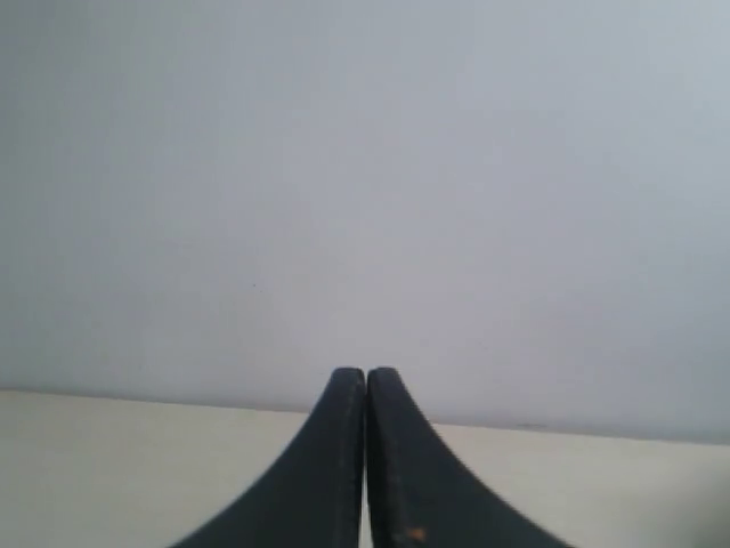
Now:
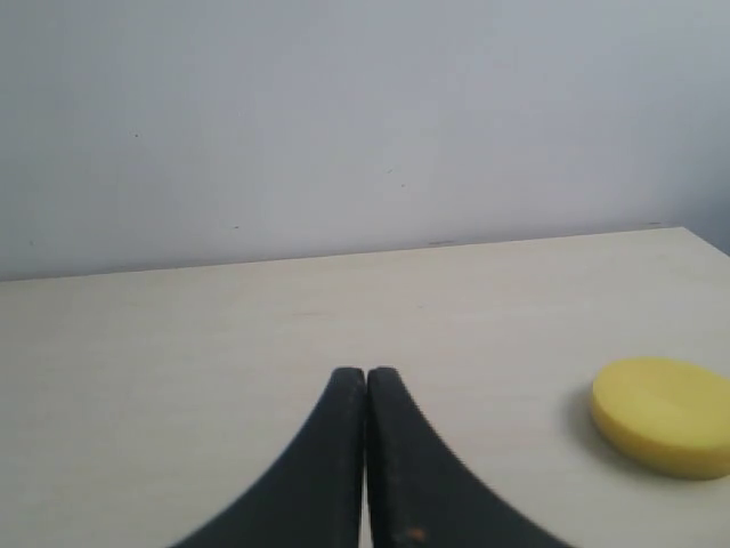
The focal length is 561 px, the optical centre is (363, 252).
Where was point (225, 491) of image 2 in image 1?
out of view
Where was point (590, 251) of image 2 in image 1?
[699, 469]
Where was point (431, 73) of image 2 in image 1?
[540, 267]
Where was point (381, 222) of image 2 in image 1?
[473, 398]
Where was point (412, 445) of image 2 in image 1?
on the gripper
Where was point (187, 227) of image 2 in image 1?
[285, 376]
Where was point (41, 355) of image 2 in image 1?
[136, 496]
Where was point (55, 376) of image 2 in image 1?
[146, 523]
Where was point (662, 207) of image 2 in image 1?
out of view
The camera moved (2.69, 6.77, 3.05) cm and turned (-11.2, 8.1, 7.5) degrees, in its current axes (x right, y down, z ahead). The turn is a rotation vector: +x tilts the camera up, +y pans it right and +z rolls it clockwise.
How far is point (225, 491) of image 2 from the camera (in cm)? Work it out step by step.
Match in image 1: out of view, so can't triangulate
Depth ≈ 38.4 cm
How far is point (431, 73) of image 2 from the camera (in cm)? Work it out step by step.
Match in image 1: (540, 267)
Lens distortion: small
Without the rotation = (540, 267) rotated by (11.2, -8.1, -7.5) degrees = (452, 140)
Parallax in y = 140 − 73 = 67 px
Pixels from centre = 140 − 252 = -112 px
Depth = (focal length × move down − pixels from centre × move ahead) / parallax = (561 × 6.77 − (-112) × 3.05) / 67 = (3797.97 − (-341.6)) / 67 = 4139.57 / 67 = 61.8 cm
